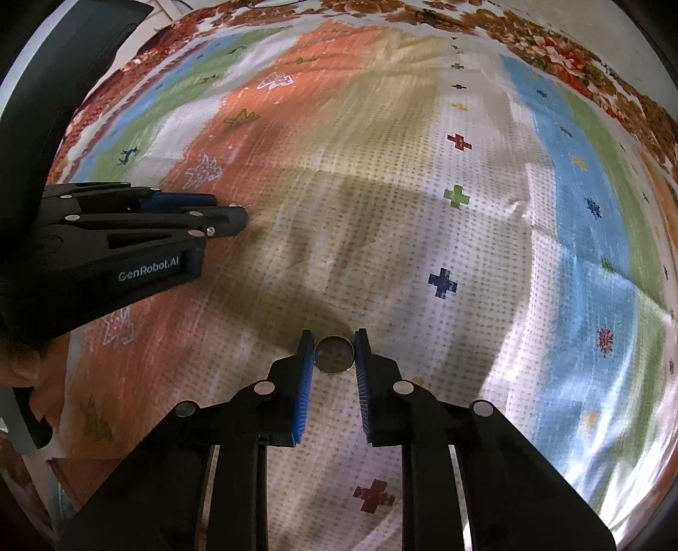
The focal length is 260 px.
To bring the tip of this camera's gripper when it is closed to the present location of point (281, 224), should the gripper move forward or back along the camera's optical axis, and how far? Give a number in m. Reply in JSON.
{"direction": "forward", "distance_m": 0.022}

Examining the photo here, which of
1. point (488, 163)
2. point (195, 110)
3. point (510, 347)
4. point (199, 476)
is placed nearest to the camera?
point (199, 476)

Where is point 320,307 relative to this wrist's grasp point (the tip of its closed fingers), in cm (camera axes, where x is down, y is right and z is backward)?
(-2.1, -1.0, -0.2)

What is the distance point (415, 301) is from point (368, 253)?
35 mm

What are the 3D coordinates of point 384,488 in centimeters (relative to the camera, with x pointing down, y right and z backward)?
(10.3, 2.3, -9.5)

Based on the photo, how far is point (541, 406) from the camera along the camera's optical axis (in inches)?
3.94

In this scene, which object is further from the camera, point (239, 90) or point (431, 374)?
point (239, 90)

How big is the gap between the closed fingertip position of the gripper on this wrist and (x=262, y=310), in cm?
4.5

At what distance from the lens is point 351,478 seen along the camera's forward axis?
9.9 centimetres

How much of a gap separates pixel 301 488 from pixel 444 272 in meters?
0.136

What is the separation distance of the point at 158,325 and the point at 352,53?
1.176 feet

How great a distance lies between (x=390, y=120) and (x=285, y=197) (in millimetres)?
109

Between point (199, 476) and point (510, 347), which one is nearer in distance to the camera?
point (199, 476)

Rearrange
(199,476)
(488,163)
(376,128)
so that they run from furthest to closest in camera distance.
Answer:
1. (376,128)
2. (488,163)
3. (199,476)

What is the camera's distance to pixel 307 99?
201mm

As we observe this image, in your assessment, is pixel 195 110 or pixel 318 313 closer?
pixel 318 313

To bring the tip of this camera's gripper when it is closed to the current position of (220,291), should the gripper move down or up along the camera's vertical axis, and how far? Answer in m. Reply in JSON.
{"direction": "up", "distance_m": 0.028}

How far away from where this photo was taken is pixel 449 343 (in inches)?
4.66

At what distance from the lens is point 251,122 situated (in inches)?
7.68

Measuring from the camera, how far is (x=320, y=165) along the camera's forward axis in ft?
0.538

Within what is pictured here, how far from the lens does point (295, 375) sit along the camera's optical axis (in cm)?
8.7

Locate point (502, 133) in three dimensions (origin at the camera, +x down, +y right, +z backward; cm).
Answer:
(-12.4, 14.2, -16.6)

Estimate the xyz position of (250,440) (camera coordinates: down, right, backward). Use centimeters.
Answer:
(4.3, -2.3, -5.6)

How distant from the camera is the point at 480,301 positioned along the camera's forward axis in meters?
0.123

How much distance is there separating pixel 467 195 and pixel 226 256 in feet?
0.507

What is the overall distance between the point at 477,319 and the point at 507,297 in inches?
0.93

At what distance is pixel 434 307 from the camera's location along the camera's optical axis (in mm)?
125
